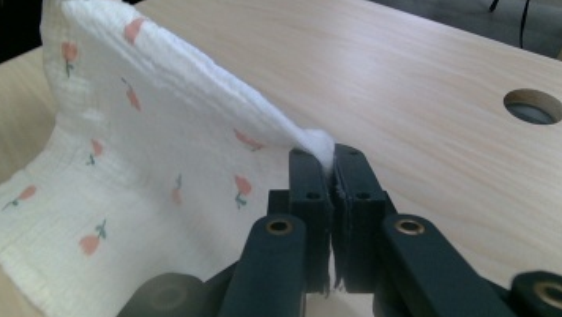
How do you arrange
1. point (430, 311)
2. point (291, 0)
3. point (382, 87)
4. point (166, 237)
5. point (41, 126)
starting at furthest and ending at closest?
point (291, 0), point (41, 126), point (382, 87), point (166, 237), point (430, 311)

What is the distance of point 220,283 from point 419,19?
450 millimetres

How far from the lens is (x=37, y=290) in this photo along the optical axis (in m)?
0.248

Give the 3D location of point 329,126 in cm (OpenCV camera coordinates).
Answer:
(4.5, -3.0, 31.8)

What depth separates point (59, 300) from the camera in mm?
241

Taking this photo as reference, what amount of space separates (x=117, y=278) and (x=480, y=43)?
1.386 feet

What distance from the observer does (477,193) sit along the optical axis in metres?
0.252

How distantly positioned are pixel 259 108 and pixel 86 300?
0.205 meters

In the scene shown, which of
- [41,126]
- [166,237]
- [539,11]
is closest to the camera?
[166,237]

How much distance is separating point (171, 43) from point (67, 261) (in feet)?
0.634

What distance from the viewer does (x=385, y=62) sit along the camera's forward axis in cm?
37.1

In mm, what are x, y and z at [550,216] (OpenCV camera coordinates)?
(189, 41, 233)

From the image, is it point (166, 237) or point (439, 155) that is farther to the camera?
point (439, 155)

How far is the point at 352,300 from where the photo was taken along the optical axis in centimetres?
21.6

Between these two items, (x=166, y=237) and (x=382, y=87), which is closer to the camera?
(x=166, y=237)

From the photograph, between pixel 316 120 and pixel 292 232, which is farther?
pixel 316 120

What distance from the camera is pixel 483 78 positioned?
13.21 inches

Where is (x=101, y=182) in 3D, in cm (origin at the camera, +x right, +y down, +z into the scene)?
(-15.3, 2.0, 29.7)

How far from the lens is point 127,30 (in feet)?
0.618

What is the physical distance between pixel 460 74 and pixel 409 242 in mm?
336

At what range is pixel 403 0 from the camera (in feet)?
5.877

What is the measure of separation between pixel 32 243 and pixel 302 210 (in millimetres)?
285

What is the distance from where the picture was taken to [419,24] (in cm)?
41.4
